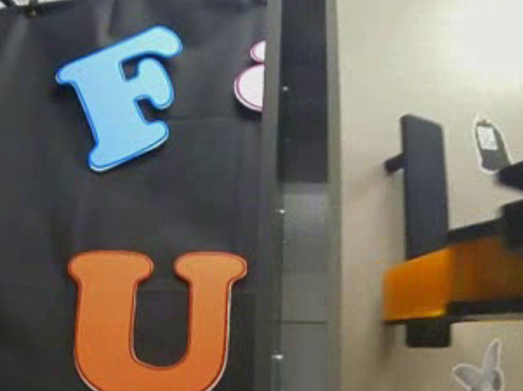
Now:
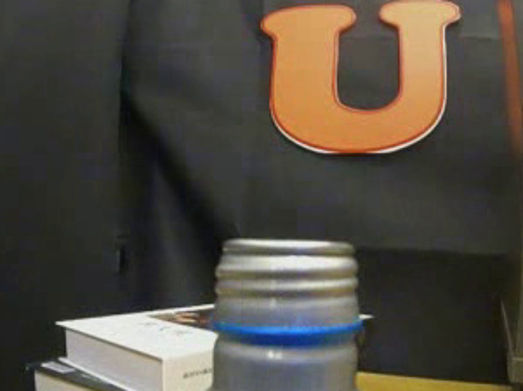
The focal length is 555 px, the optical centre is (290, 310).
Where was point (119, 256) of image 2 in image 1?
out of view
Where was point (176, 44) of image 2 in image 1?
out of view
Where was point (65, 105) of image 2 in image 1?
out of view
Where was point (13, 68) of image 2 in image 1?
out of view
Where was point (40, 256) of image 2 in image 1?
out of view
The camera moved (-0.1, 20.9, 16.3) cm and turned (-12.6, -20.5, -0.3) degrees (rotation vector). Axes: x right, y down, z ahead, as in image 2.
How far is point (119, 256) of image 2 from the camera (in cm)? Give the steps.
Same point in image 1: out of view, so can't triangulate
Depth ≈ 81.2 cm
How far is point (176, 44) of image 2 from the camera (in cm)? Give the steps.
Same point in image 1: out of view, so can't triangulate
Depth ≈ 76.2 cm
